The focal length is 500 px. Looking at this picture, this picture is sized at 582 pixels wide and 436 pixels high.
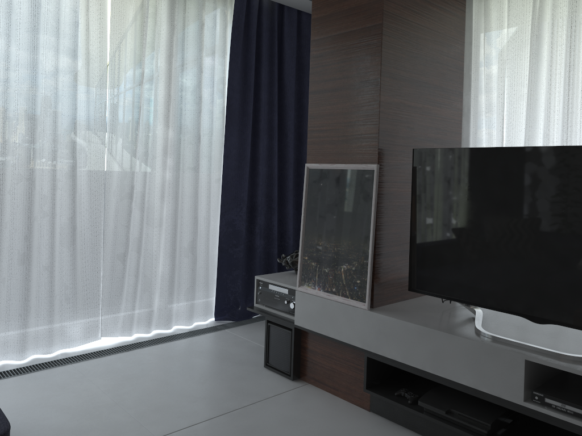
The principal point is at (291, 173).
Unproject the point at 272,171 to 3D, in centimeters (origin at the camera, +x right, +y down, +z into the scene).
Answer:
(-15, -1, 413)

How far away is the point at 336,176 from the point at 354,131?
0.26 m

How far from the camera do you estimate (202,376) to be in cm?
280

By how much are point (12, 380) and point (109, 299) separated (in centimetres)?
74

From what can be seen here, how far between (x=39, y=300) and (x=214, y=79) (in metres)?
1.93

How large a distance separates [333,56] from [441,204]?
97 cm

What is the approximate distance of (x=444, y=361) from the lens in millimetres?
2092

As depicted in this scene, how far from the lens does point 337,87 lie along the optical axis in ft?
8.70

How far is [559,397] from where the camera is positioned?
5.83 ft

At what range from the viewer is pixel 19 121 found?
2.92 meters

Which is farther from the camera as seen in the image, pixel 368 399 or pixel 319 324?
pixel 319 324

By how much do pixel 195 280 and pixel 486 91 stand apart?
8.25 ft

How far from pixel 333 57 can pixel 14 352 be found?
2.48 metres

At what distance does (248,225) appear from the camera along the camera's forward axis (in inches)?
160

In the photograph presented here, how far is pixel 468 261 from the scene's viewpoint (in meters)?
2.24

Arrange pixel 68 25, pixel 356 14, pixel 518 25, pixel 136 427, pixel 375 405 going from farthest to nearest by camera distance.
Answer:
pixel 518 25
pixel 68 25
pixel 356 14
pixel 375 405
pixel 136 427

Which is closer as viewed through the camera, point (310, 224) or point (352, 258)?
point (352, 258)

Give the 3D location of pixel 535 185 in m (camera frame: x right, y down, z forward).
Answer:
(0.99, 0.05, 2.04)

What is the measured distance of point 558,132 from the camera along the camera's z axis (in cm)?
329

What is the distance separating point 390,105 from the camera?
2.50m

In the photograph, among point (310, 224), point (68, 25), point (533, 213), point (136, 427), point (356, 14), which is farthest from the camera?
point (68, 25)

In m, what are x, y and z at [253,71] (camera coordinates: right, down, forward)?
(-0.30, -0.80, 3.97)
